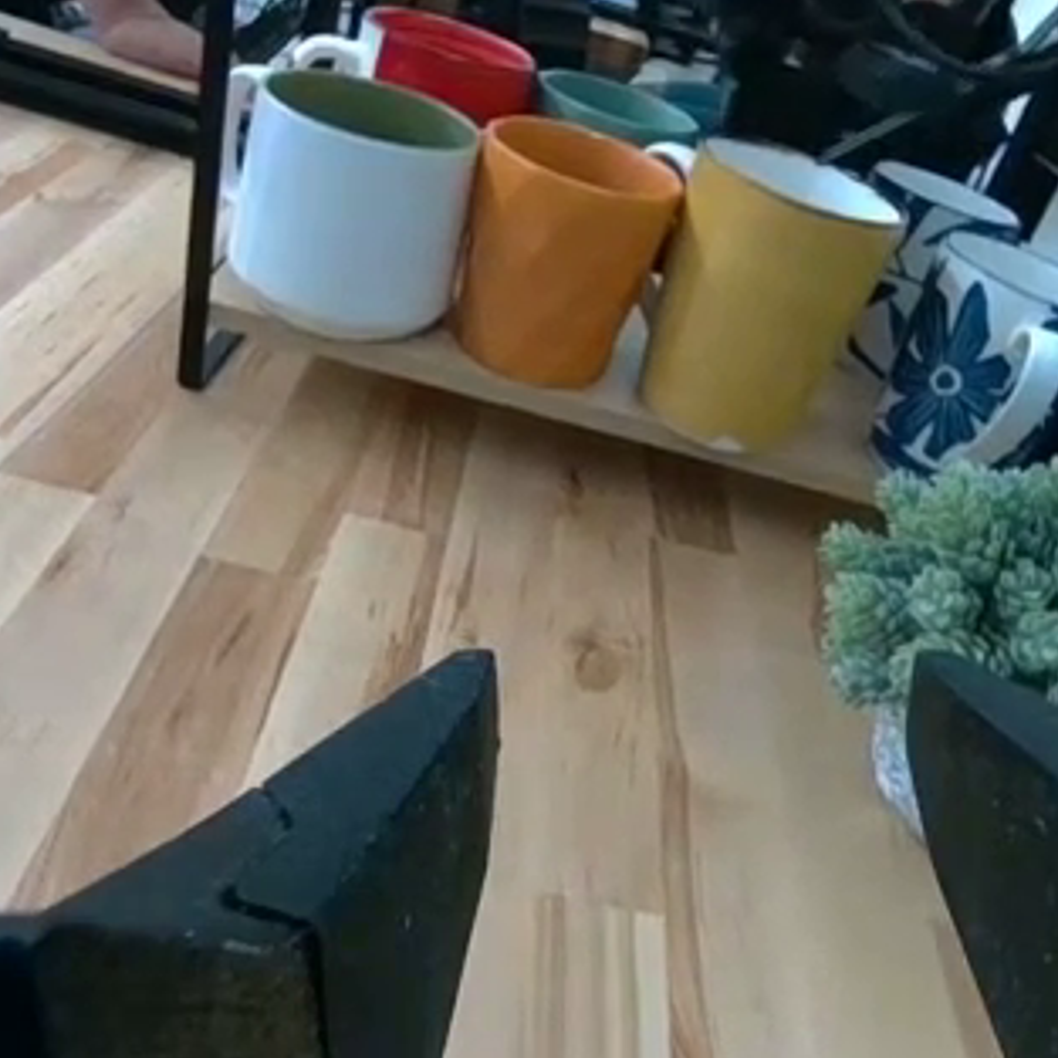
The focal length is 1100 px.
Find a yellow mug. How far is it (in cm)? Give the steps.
Location: (789, 228)
Edges: (767, 449), (776, 148)
Span in pixels = sqrt((776 - 767)**2 + (449 - 148)**2) = 301 px
True span ~ 13.5 cm
Depth = focal length * true span / span in pixels = 1100 * 13.5 / 301 = 49.3 cm
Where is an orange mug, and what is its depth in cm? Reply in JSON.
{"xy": [579, 197], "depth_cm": 44.1}
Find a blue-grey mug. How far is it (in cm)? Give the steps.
Location: (1012, 319)
Edges: (904, 330), (1052, 404)
Span in pixels = sqrt((1052 - 904)**2 + (404 - 330)**2) = 165 px
True span ~ 7.5 cm
Depth = focal length * true span / span in pixels = 1100 * 7.5 / 165 = 50.0 cm
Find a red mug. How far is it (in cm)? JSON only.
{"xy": [444, 59], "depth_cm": 53.9}
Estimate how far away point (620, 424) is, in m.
0.510
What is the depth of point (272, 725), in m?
0.350
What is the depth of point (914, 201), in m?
0.542
